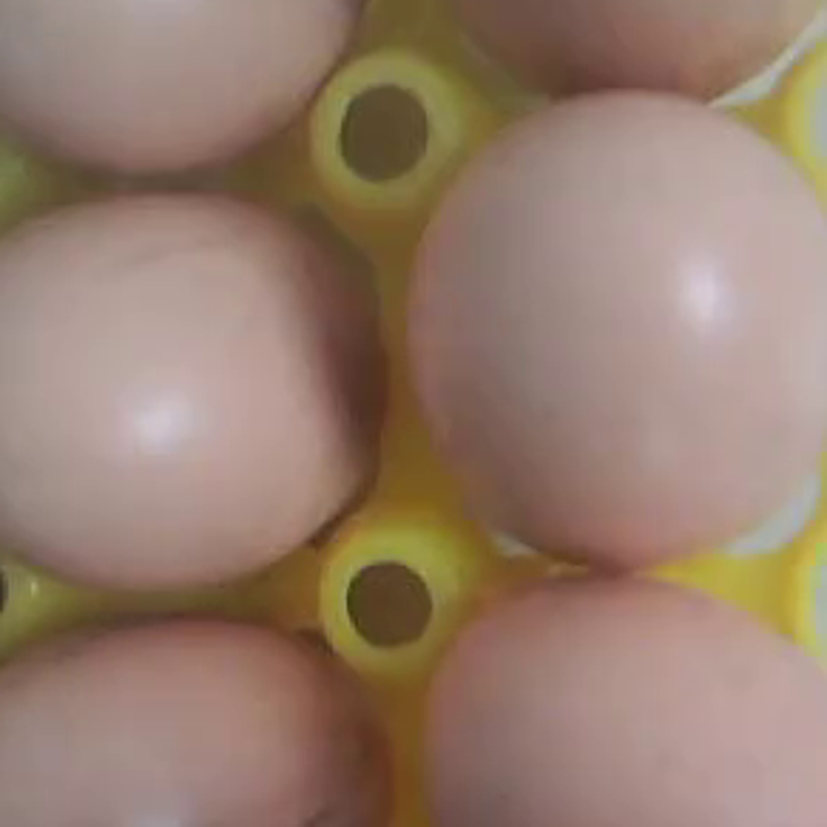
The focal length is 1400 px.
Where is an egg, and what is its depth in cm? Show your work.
Position in the image: (635, 308)
Endpoints: (630, 95), (630, 566)
Size in the image = 566 − 95 = 471 px
Actual size ≈ 4.3 cm
Distance = focal length × actual size ÷ size in the image = 1400 × 4.3 ÷ 471 = 12.8 cm
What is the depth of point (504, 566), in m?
0.15
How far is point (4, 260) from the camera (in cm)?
13.7
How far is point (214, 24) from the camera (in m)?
0.14
